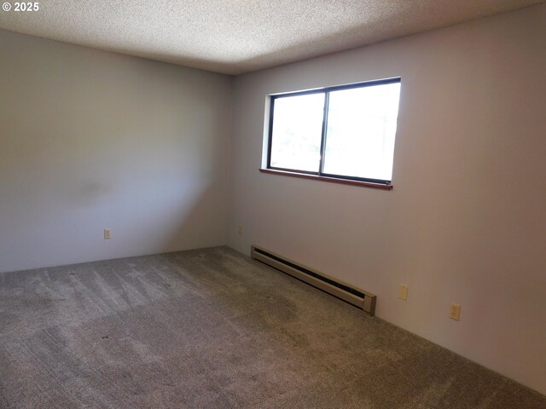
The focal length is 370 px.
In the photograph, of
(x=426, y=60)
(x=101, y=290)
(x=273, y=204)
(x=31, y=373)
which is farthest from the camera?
(x=273, y=204)

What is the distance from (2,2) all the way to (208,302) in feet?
8.92

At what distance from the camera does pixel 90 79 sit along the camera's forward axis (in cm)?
382

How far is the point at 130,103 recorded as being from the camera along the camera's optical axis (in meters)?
4.09

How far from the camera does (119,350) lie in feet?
7.71

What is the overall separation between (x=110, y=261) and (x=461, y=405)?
3575 millimetres

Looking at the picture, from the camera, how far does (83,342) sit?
7.91 ft

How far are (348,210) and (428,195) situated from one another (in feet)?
2.57

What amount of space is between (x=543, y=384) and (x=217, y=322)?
212 cm

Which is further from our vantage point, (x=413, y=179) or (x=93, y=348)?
(x=413, y=179)

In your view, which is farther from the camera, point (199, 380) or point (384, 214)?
point (384, 214)

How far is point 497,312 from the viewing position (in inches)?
92.5

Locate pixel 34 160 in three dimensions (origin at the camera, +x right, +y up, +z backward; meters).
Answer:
(-2.34, 0.43, -3.60)

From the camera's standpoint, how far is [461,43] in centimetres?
249

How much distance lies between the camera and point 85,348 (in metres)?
2.34

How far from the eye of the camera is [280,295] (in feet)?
11.2

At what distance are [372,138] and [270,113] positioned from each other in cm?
157

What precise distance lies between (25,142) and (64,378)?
2496mm

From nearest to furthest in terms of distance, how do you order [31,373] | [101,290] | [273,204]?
1. [31,373]
2. [101,290]
3. [273,204]

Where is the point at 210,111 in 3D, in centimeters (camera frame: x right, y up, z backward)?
(-80, 120, -470)

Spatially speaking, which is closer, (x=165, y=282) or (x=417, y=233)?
(x=417, y=233)

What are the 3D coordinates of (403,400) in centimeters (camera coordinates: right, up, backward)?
(72, -108, -203)

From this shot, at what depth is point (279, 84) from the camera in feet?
13.4
